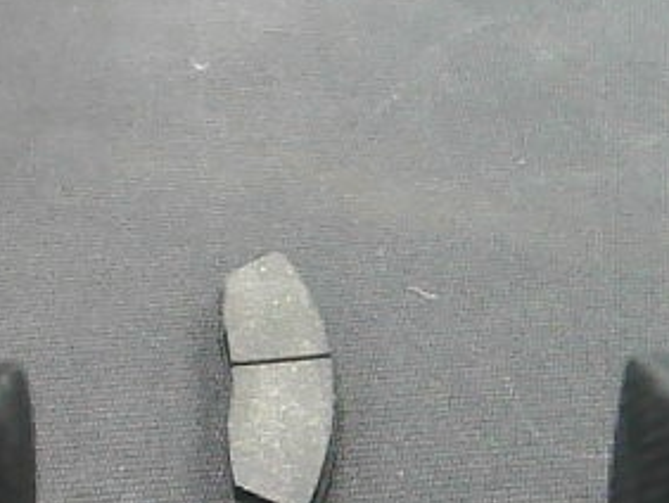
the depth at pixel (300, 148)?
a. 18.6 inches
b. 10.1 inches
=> a. 18.6 inches
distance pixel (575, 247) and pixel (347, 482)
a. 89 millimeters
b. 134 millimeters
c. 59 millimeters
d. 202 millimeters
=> b. 134 millimeters
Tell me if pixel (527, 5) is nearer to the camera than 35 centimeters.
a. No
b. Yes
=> a. No
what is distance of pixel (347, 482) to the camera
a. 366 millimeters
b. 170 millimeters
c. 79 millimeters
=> a. 366 millimeters
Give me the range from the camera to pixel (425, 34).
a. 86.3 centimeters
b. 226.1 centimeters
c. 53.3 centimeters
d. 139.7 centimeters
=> c. 53.3 centimeters
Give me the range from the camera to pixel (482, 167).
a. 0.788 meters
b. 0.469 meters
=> b. 0.469 meters
